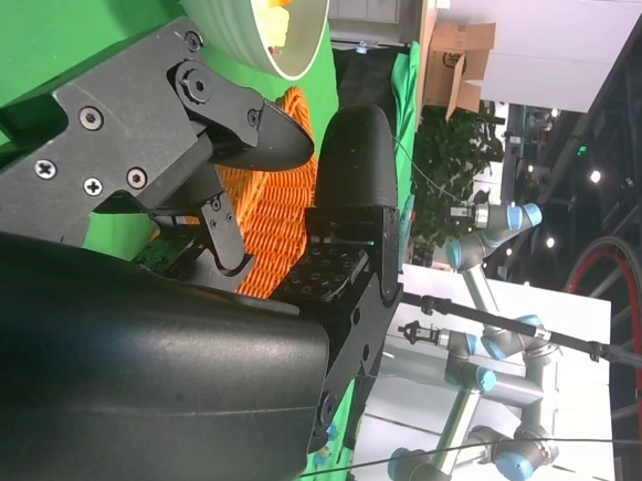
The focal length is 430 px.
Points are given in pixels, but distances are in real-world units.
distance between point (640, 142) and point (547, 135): 1.30 m
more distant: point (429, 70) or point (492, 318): point (429, 70)
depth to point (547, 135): 5.48 m
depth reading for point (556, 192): 5.41 m
